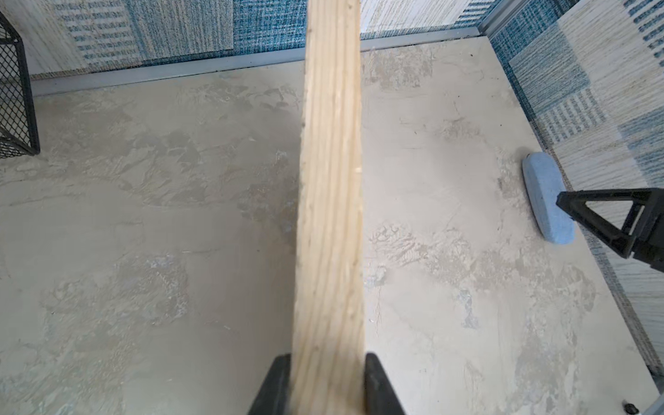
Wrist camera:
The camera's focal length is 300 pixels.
i need the depth for the spot at (46, 240)
A. 15.1 cm B. 33.2 cm
B
Work out which of the spot at (212, 153) and the spot at (116, 324) is closer to the camera.
A. the spot at (116, 324) B. the spot at (212, 153)
A
Find the depth of the spot at (463, 380).
A. 44.5 cm B. 24.8 cm
A
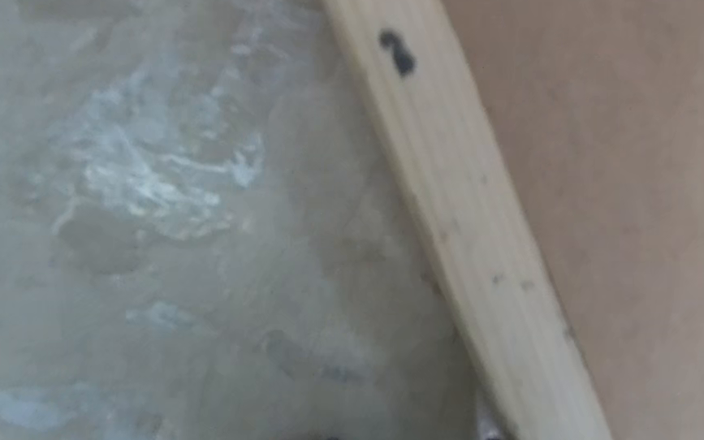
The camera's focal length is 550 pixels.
i need the depth for the spot at (359, 305)
A. 18.0 cm B. 32.7 cm C. 9.9 cm
C
Find the depth of the spot at (167, 120).
A. 2.9 cm B. 9.3 cm C. 5.2 cm D. 1.6 cm
B
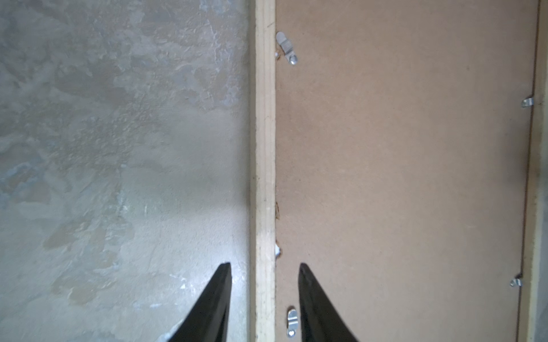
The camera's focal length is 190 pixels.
i need the depth for the spot at (190, 293)
A. 14.2 cm B. 38.9 cm C. 23.5 cm D. 64.5 cm
A
Find the depth of the spot at (407, 22).
A. 11.7 cm B. 7.7 cm C. 5.0 cm D. 17.9 cm
D
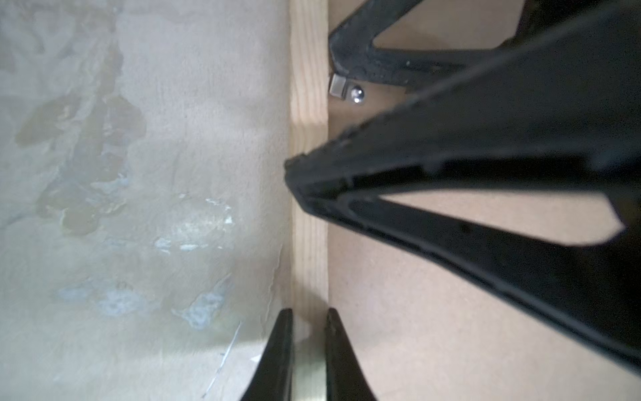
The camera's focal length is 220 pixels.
i need the depth for the spot at (201, 230)
A. 5.4 cm B. 9.9 cm
B
Find the depth of the spot at (574, 202).
A. 21.2 cm B. 11.8 cm
B
